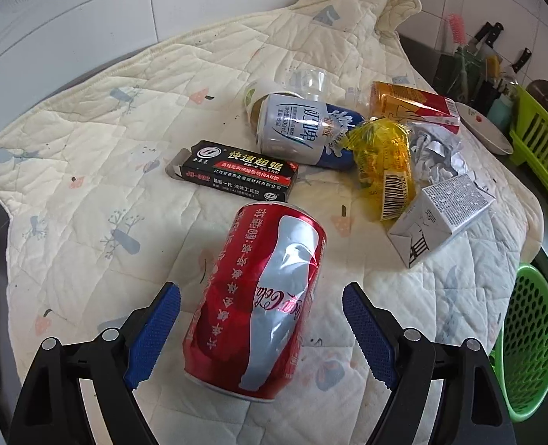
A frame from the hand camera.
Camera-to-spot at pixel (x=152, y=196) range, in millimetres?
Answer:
220 mm
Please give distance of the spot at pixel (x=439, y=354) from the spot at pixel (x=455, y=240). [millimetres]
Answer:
199 mm
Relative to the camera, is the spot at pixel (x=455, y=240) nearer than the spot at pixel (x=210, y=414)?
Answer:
No
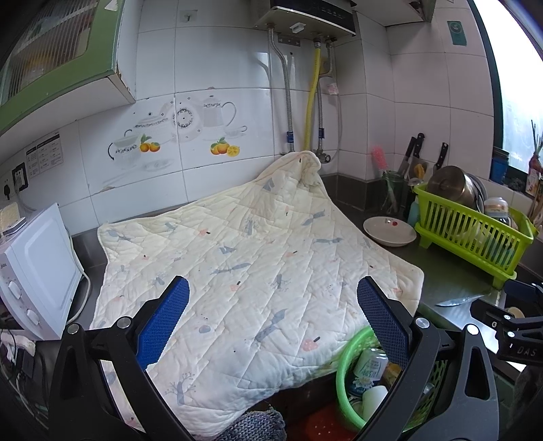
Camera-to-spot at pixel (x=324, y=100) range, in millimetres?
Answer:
734 mm
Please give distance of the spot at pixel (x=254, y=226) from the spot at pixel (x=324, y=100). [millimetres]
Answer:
575 mm
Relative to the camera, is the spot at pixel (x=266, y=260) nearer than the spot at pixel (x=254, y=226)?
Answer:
Yes
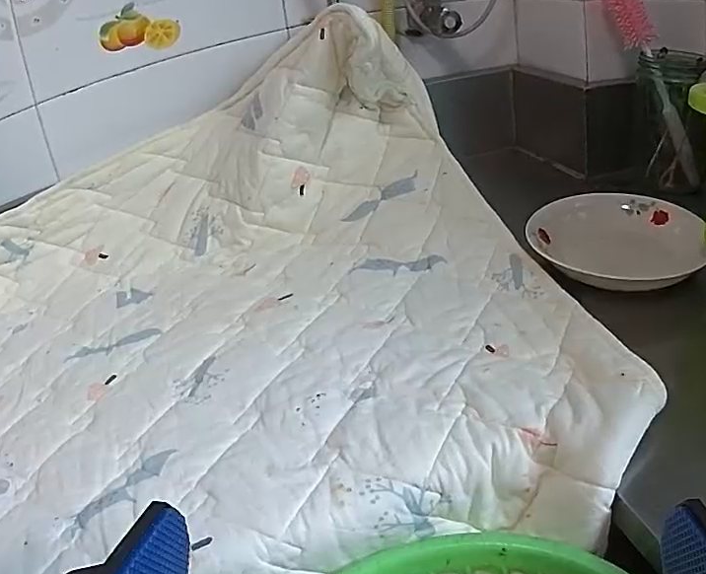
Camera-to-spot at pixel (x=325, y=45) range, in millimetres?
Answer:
601 mm
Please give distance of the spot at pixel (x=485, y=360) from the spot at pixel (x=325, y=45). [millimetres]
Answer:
372 mm
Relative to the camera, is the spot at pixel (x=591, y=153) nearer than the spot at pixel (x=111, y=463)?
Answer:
No
